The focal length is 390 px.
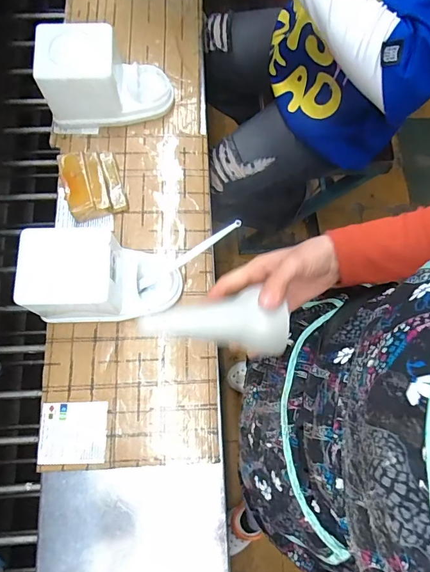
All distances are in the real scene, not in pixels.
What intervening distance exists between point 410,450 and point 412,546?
0.127 feet

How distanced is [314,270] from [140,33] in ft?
1.92

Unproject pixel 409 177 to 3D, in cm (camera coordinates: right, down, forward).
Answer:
(80.0, -44.5, 157.9)

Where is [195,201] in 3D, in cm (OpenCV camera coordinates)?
(-3.1, -13.3, 60.6)

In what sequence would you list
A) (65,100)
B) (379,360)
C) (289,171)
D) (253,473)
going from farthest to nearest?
(289,171)
(65,100)
(253,473)
(379,360)

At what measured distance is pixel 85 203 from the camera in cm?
55.8

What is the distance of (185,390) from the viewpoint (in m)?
0.53

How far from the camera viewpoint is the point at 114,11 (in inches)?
27.40

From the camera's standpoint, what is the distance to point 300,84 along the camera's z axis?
0.74 m

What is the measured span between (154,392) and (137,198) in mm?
293

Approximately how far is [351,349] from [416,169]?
1.55 metres

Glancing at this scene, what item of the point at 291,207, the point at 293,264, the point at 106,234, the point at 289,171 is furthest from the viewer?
the point at 291,207

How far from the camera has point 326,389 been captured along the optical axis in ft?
1.01

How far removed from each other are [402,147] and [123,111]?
1.43m

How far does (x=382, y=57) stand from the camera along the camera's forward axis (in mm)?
457

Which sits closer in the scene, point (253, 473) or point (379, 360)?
point (379, 360)

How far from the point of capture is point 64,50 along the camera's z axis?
55.4 centimetres

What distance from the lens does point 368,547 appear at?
203 millimetres

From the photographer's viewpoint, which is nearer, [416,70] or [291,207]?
[416,70]

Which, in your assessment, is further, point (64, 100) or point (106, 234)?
point (64, 100)

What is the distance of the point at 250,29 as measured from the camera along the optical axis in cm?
86.6

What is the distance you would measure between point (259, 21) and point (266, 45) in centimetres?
4.7

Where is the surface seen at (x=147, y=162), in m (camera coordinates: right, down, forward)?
(-0.108, -0.197, 0.621)
